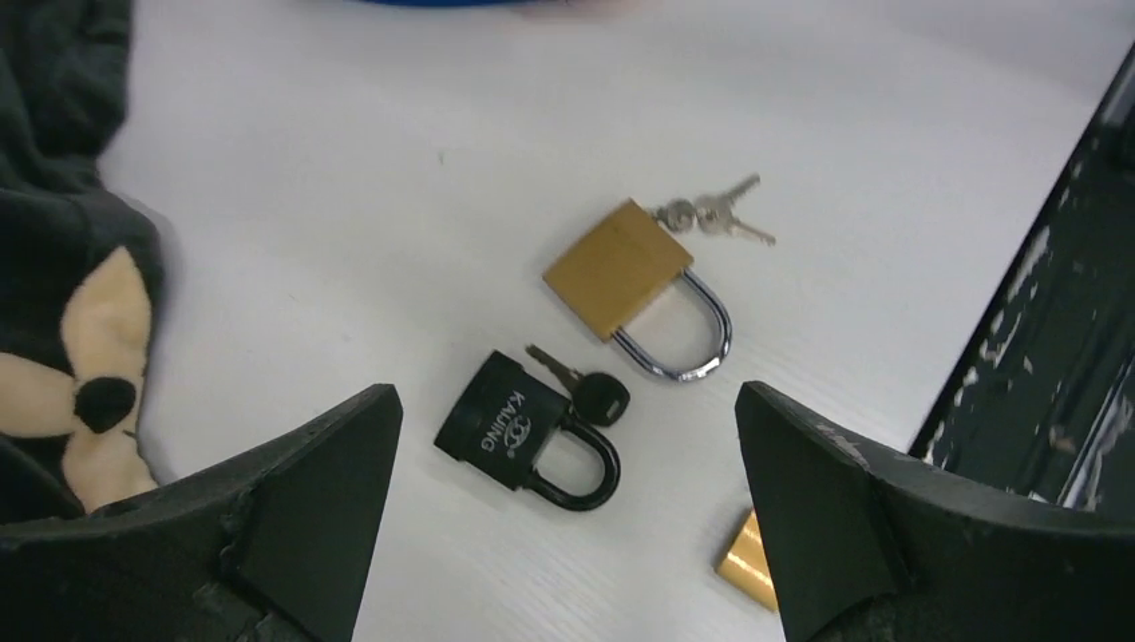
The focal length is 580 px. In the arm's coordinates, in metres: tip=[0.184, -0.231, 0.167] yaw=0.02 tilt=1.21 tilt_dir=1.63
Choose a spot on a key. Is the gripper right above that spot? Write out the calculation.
Key: at (601, 395)
Going straight down, the gripper lands at: (603, 452)
Offset right in the image ≈ 0.000 m
Offset up in the image ≈ 0.029 m
Image right, in the arm's axes = (cos(yaw), sin(yaw)) = (cos(0.02), sin(0.02)) = (1.000, 0.020)
Image up, in the arm's axes = (-sin(yaw), cos(yaw)) = (-0.020, 1.000)
Move = offset right × image right + offset up × image up = 0.000 × (1.000, 0.020) + 0.029 × (-0.020, 1.000) = (-0.001, 0.029) m
New position = tip + move = (0.184, -0.231) + (-0.001, 0.029) = (0.183, -0.202) m
Length of the move = √((-0.001)² + 0.029²) = 0.029 m
Lined up (within 0.02 m)? 0.029 ≥ 0.02, so no
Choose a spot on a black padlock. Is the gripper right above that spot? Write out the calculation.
Black padlock: at (510, 413)
Going straight down, the gripper lands at: (603, 452)
Offset right in the image ≈ -0.044 m
Offset up in the image ≈ 0.017 m
Image right, in the arm's axes = (cos(yaw), sin(yaw)) = (cos(0.02), sin(0.02)) = (1.000, 0.020)
Image up, in the arm's axes = (-sin(yaw), cos(yaw)) = (-0.020, 1.000)
Move = offset right × image right + offset up × image up = -0.044 × (1.000, 0.020) + 0.017 × (-0.020, 1.000) = (-0.044, 0.016) m
New position = tip + move = (0.184, -0.231) + (-0.044, 0.016) = (0.140, -0.215) m
Length of the move = √((-0.044)² + 0.016²) = 0.047 m
Lined up (within 0.02 m)? 0.047 ≥ 0.02, so no
